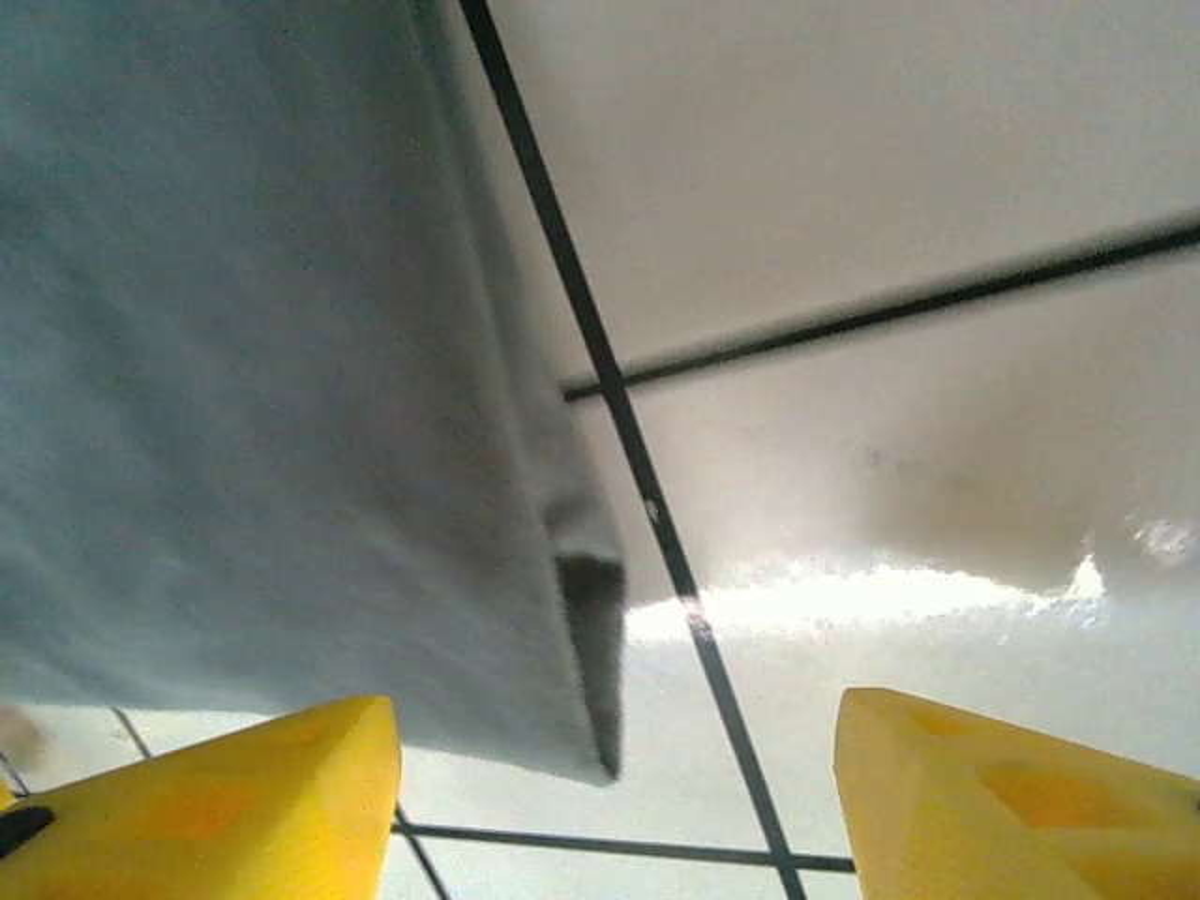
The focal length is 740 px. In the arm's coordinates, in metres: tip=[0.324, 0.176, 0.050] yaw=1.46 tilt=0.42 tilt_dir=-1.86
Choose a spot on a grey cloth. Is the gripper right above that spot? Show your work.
Grey cloth: at (297, 479)
Going straight down, the gripper lands at: (703, 581)
Gap right in the image ~ -0.075 m
Gap up in the image ~ 0.013 m
Image right, in the arm's axes = (cos(yaw), sin(yaw)) = (cos(1.46), sin(1.46)) = (0.111, 0.994)
Image up, in the arm's axes = (-sin(yaw), cos(yaw)) = (-0.994, 0.111)
Move = gap right * image right + gap up * image up = -0.075 * (0.111, 0.994) + 0.013 * (-0.994, 0.111) = (-0.021, -0.073) m
Goal = tip + move = (0.324, 0.176) + (-0.021, -0.073) = (0.303, 0.103) m
Distance to move = sqrt((-0.021)**2 + (-0.073)**2) = 0.076 m
Lined up (within 0.02 m)? 0.076 >= 0.02, so no
